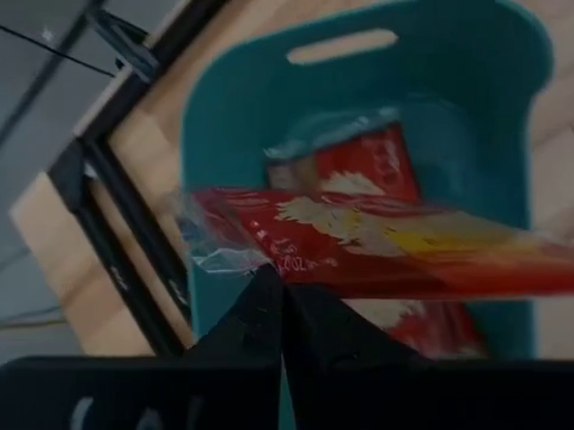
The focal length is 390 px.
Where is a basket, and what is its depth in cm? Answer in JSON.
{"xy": [459, 73], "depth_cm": 22.9}
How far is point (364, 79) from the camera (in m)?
0.253
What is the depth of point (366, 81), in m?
0.256
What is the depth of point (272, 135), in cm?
29.5
